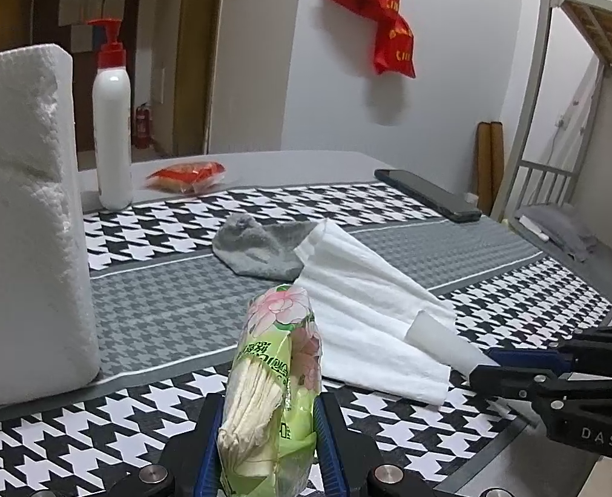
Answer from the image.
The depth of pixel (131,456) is 13.2 centimetres.
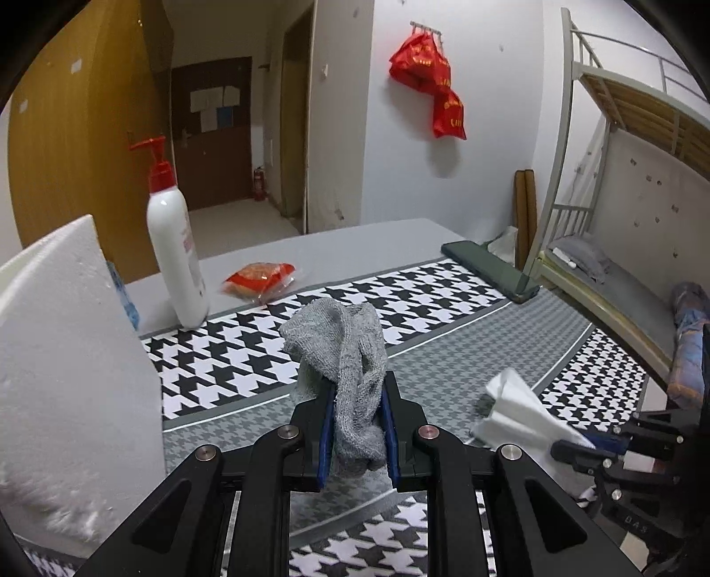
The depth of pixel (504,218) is 190.1 centimetres.
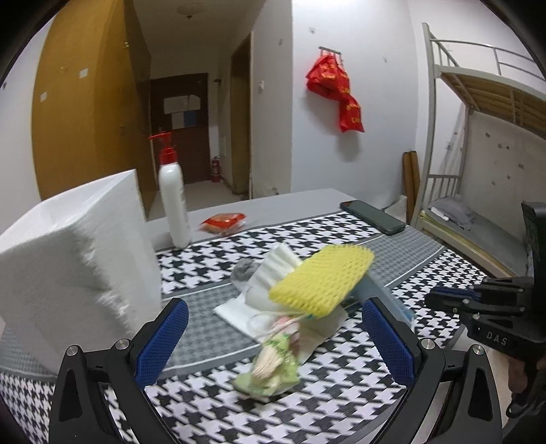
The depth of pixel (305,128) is 127.2 centimetres.
